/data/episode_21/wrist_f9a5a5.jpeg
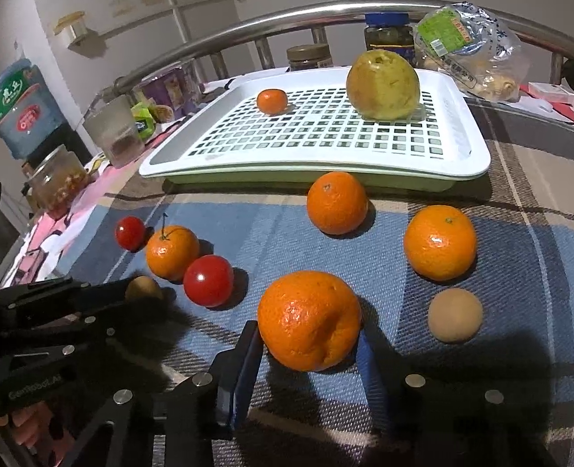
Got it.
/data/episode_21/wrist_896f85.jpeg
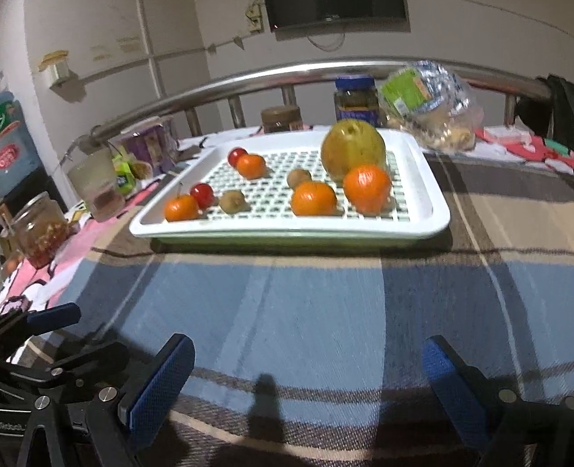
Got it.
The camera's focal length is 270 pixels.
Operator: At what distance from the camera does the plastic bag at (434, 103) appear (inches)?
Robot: The depth is 13.6 in.
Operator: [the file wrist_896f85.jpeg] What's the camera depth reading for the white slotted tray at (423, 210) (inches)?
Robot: Approximately 8.7 in.
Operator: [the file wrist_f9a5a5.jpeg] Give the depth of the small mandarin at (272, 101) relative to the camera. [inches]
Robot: About 11.4 in from the camera.
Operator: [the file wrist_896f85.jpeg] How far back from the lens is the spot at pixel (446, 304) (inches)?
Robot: 6.4 in from the camera.
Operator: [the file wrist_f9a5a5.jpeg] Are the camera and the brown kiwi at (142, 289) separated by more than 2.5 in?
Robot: yes
